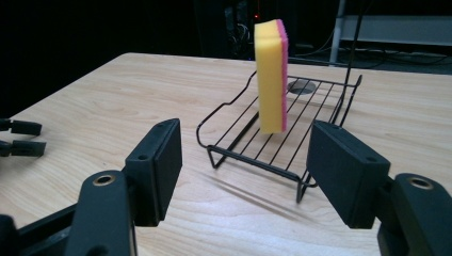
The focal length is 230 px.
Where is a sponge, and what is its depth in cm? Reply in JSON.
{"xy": [270, 36], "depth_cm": 21.9}
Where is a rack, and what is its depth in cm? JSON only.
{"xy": [319, 98], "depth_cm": 37.2}
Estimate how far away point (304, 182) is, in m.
0.22
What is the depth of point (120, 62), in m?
0.65
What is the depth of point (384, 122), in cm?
30.9
